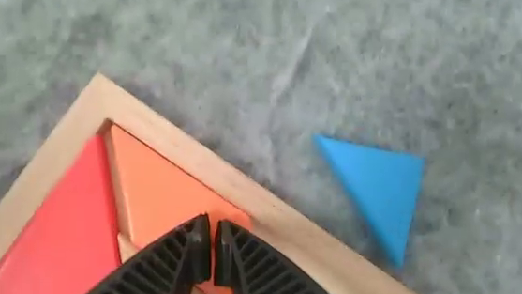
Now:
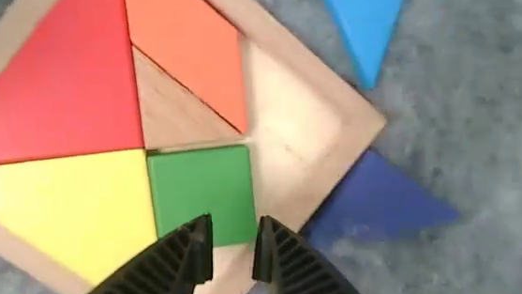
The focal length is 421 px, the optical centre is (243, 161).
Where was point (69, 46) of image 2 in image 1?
[53, 253]
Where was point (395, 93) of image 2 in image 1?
[427, 265]
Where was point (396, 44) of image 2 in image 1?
[422, 210]
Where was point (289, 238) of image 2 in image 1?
on the gripper
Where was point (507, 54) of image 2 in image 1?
out of view
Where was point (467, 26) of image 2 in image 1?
[499, 182]
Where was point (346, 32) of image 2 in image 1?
[363, 209]
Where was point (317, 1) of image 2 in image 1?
[326, 172]
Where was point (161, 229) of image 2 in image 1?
out of view
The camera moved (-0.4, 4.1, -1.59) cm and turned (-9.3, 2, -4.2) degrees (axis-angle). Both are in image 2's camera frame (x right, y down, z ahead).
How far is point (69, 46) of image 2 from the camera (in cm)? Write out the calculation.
Same point in image 1: (53, 253)
Lens distortion: small
With the camera's turn undone = (53, 253) rotated by (9.3, -2, 4.2) degrees = (35, 170)
Disparity in y = 170 - 46 = 124 px
Pixels from centre = 170 - 161 = 9 px
Depth = (focal length × move down - pixels from centre × move ahead) / disparity = (421 × 4.1 - 9 × (-1.59)) / 124 = (1726.1 - (-14.31)) / 124 = 1740.41 / 124 = 14.0 cm
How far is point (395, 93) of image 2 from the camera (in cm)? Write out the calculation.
Same point in image 1: (427, 265)
Lens distortion: small
With the camera's turn undone = (427, 265) rotated by (9.3, -2, 4.2) degrees = (400, 206)
Disparity in y = 206 - 93 = 113 px
Pixels from centre = 206 - 161 = 45 px
Depth = (focal length × move down - pixels from centre × move ahead) / disparity = (421 × 4.1 - 45 × (-1.59)) / 113 = (1726.1 - (-71.55)) / 113 = 1797.65 / 113 = 15.9 cm
